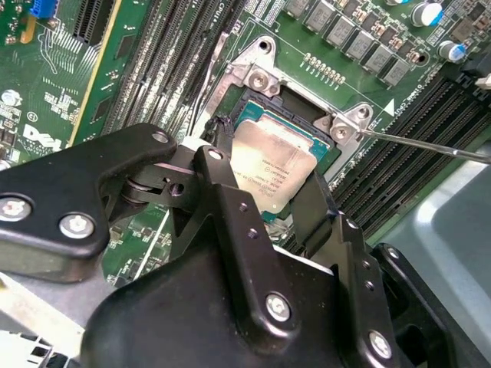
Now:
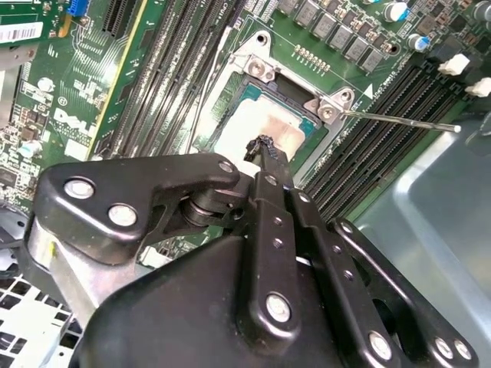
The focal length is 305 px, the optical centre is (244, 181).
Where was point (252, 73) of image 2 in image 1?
[254, 87]
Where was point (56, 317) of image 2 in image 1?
[33, 352]
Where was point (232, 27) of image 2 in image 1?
[229, 32]
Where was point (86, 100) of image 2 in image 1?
[59, 115]
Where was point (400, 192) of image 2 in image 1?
[422, 220]
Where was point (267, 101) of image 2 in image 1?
[271, 122]
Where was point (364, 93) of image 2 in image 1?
[384, 109]
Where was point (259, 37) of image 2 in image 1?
[262, 44]
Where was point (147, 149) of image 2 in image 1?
hidden
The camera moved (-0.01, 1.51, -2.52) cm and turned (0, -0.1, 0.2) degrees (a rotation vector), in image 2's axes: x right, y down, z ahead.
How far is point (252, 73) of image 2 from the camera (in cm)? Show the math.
In image 1: (254, 87)
Lens distortion: small
Corrected for the turn = (254, 87) rotated by (0, 0.1, -0.2) degrees = (254, 87)
Disparity in y = 87 - 73 = 14 px
Pixels from centre = 87 - 181 = -94 px
Depth = (focal length × move down - pixels from centre × move ahead) / disparity = (305 × 1.51 - (-94) × (-2.52)) / 14 = (460.55 - 236.88) / 14 = 223.67 / 14 = 16.0 cm
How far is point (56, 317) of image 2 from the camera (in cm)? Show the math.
In image 1: (33, 352)
Lens distortion: small
Corrected for the turn = (33, 352) rotated by (0, 0.1, -0.2) degrees = (34, 353)
Disparity in y = 353 - 317 = 36 px
Pixels from centre = 353 - 181 = 172 px
Depth = (focal length × move down - pixels from centre × move ahead) / disparity = (305 × 1.51 - 172 × (-2.52)) / 36 = (460.55 - (-433.44)) / 36 = 893.99 / 36 = 24.8 cm
